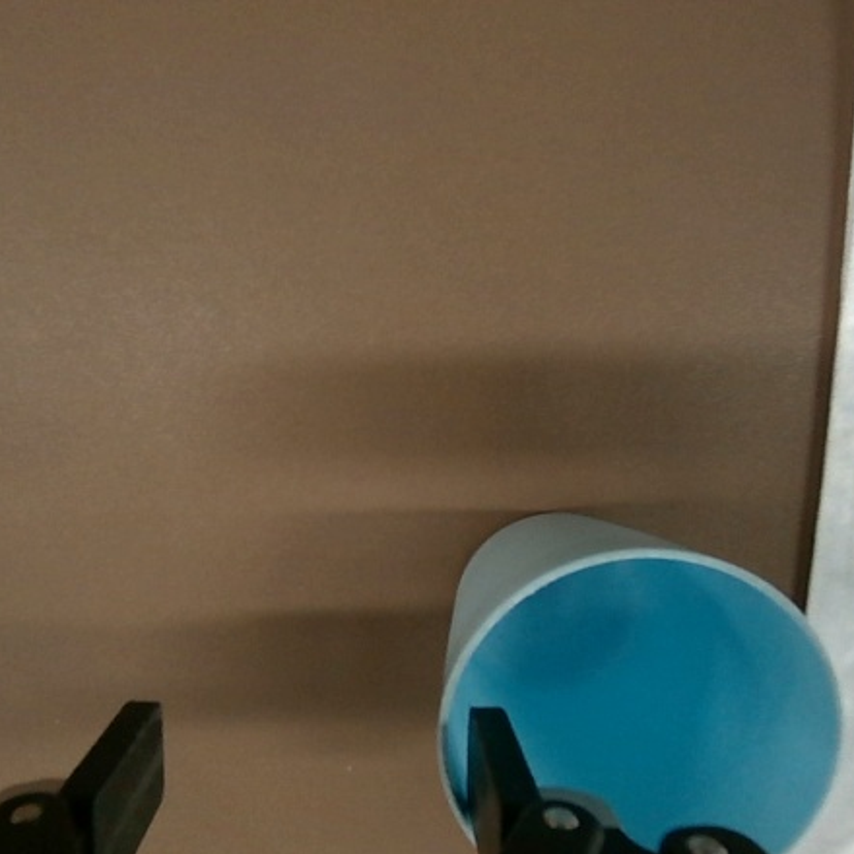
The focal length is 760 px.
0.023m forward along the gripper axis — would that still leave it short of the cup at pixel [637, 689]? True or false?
True.
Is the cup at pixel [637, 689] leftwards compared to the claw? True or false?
False.
